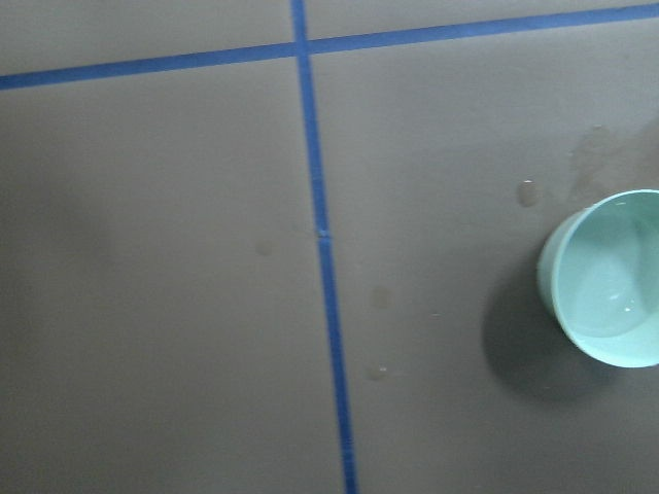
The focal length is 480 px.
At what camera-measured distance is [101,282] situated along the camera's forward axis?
34.4cm

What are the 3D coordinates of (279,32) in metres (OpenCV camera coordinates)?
(-0.036, -0.153, 0.337)

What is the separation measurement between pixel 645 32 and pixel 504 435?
12.51 inches

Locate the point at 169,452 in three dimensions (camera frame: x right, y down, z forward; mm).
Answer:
(-119, 150, 355)

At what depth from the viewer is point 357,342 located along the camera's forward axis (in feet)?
1.17

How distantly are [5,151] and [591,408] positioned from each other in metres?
0.47

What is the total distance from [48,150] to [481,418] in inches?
14.61

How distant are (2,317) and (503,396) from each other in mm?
372

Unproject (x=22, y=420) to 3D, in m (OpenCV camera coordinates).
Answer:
(-0.225, 0.125, 0.348)

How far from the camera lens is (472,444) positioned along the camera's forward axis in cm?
36.5

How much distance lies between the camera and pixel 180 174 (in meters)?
0.34

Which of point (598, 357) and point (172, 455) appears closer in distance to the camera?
point (598, 357)

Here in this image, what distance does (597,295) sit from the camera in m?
0.36

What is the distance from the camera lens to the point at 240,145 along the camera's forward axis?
0.34m

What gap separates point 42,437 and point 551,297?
1.245 feet

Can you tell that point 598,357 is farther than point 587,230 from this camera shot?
No

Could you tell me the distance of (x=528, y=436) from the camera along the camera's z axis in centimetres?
36.7

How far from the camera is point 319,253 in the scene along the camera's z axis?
35.0 centimetres

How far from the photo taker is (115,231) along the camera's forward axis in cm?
34.2

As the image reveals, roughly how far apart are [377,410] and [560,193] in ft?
0.69
